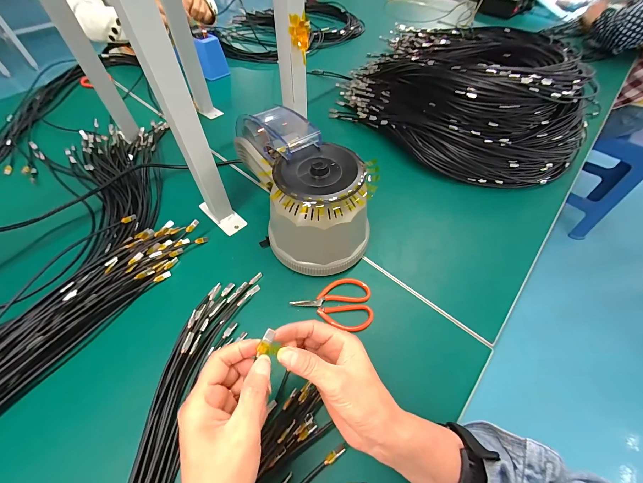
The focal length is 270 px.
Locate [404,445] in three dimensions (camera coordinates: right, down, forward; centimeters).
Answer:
(6.7, 16.4, 21.9)

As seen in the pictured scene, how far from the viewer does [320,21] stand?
1035mm

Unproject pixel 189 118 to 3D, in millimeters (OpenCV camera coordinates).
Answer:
(-163, -151, 336)

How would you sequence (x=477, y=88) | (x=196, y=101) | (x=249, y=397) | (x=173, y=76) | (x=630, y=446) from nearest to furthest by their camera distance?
1. (x=249, y=397)
2. (x=173, y=76)
3. (x=477, y=88)
4. (x=196, y=101)
5. (x=630, y=446)

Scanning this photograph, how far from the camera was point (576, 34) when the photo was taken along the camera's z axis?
41.61 inches

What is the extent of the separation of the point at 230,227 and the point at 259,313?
0.171 metres

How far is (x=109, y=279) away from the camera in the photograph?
1.248ft

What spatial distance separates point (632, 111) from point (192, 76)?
154.7 cm

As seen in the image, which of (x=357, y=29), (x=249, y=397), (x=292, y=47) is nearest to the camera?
(x=249, y=397)

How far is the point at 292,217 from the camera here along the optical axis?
350 millimetres

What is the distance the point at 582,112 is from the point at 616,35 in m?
0.782

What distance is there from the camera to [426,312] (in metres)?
0.386

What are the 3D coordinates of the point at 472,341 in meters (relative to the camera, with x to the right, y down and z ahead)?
(0.201, 0.132, 0.362)

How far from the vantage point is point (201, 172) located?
0.392m

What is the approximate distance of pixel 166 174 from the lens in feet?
1.829

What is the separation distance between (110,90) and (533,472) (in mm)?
848

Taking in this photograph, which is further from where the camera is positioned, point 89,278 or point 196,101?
point 196,101

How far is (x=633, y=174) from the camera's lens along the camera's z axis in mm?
1190

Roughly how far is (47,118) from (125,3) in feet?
2.127

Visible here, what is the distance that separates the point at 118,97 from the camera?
1.834 ft

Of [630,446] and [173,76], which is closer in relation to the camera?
[173,76]

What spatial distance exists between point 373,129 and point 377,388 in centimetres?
58.2

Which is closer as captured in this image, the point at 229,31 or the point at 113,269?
the point at 113,269
